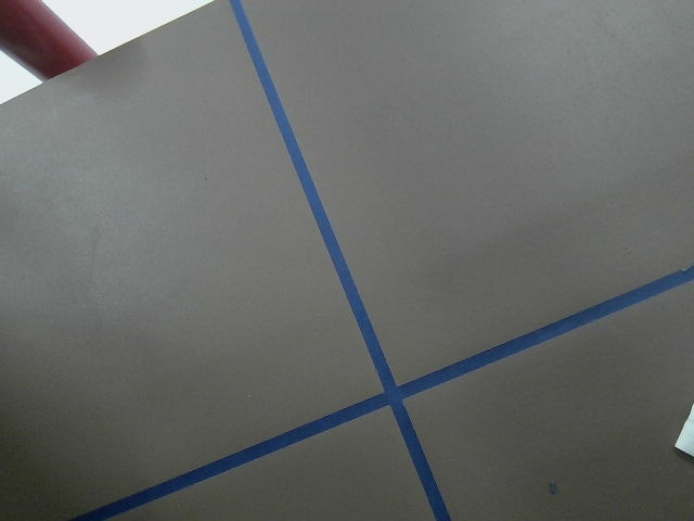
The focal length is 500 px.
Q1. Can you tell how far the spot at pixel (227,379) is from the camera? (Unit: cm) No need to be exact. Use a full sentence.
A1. The spot at pixel (227,379) is at a depth of 41 cm.

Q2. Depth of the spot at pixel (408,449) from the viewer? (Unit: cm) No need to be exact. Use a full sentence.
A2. The spot at pixel (408,449) has a depth from the camera of 37 cm.

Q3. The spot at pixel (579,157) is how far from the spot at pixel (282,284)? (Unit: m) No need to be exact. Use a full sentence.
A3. The real-world distance between the spot at pixel (282,284) and the spot at pixel (579,157) is approximately 0.26 m.

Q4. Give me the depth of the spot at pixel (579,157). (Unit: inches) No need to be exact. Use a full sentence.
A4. The camera sees the spot at pixel (579,157) at a depth of 16 in.

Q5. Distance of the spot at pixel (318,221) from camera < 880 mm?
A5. Yes

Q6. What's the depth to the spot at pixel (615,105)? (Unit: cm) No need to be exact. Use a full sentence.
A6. Along the camera's viewing axis, the spot at pixel (615,105) is 40 cm out.

